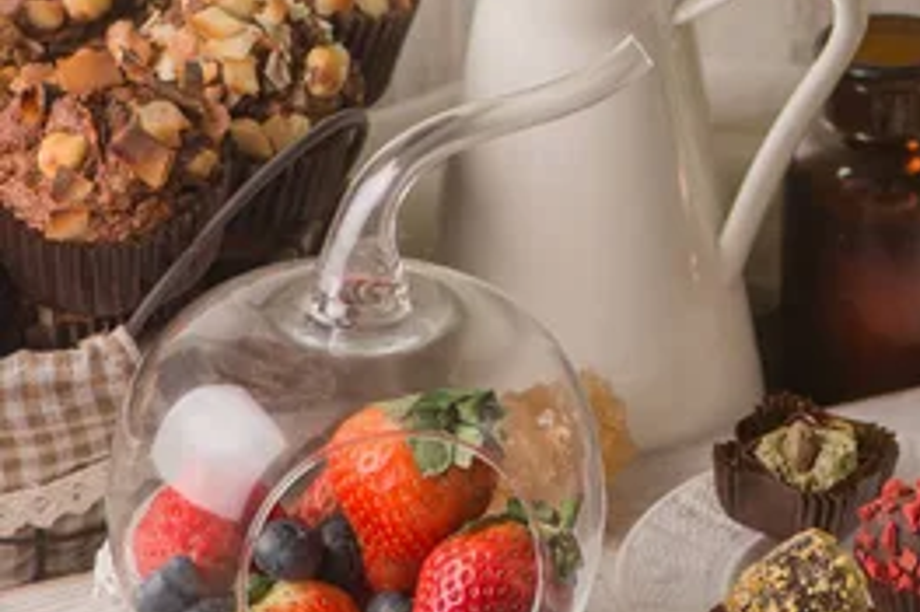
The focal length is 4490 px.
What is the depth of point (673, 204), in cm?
121.5
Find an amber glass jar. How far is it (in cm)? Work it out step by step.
Location: (886, 225)
Opposite edges: (862, 396), (914, 15)
Span in pixels = sqrt((914 - 862)**2 + (396 - 15)**2) = 385 px
Real span ~ 10.9 cm
Distance = focal length * real span / span in pixels = 4490 * 10.9 / 385 = 127.1 cm
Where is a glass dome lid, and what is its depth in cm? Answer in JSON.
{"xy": [362, 470], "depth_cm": 106.4}
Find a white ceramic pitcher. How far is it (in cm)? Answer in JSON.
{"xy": [617, 162], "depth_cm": 120.2}
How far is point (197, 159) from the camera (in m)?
1.149
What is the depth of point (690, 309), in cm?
122.5
